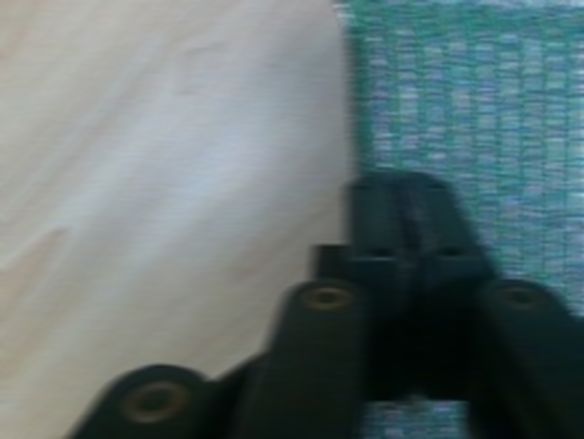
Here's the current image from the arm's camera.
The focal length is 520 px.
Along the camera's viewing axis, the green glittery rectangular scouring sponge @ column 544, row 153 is 0.115 m out.
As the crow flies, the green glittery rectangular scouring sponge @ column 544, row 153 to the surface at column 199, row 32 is 0.114 m.
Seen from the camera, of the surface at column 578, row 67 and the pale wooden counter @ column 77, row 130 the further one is the pale wooden counter @ column 77, row 130.
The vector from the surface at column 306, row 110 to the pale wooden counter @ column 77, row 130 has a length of 0.080 m.
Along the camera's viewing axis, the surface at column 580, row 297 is 0.120 m out.
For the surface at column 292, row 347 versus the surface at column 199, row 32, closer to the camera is the surface at column 292, row 347.
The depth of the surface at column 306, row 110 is 0.164 m.
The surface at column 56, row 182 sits 0.188 m from the camera.
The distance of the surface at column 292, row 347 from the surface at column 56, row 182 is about 0.150 m.
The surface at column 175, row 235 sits 0.179 m from the camera.
